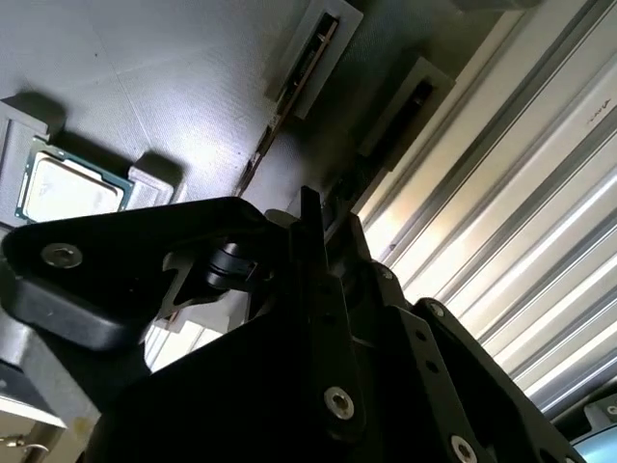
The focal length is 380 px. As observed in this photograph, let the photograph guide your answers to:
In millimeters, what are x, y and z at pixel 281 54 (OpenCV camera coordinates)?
(-9, -63, 136)

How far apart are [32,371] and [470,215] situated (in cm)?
16.9

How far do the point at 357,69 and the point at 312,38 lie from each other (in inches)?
1.26

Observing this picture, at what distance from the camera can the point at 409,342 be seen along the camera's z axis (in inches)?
3.28

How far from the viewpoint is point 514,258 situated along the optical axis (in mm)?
189

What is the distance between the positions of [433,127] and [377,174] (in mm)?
42

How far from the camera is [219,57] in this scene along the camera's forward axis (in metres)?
0.135

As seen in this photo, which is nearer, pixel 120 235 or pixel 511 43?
pixel 120 235

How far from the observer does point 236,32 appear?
13.1 cm

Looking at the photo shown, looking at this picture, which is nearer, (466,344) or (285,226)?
(466,344)

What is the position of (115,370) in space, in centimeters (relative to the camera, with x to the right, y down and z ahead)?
(-3.3, 2.4, 6.5)

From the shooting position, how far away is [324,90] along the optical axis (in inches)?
5.63

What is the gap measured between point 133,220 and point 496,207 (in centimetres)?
15.4

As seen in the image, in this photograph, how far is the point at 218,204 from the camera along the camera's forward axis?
4.34 inches

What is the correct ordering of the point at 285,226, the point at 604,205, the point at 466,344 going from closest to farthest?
the point at 466,344 → the point at 285,226 → the point at 604,205

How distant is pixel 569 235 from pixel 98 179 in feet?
0.694

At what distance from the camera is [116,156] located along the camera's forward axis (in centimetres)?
15.1

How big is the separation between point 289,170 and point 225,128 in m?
0.030

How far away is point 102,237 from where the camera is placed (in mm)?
79

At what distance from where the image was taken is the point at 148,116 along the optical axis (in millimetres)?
144

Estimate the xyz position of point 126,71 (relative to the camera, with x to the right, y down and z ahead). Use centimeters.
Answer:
(-6.5, -5.7, 13.6)

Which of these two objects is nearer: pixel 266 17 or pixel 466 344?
pixel 466 344

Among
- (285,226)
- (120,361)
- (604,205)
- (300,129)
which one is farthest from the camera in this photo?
(604,205)
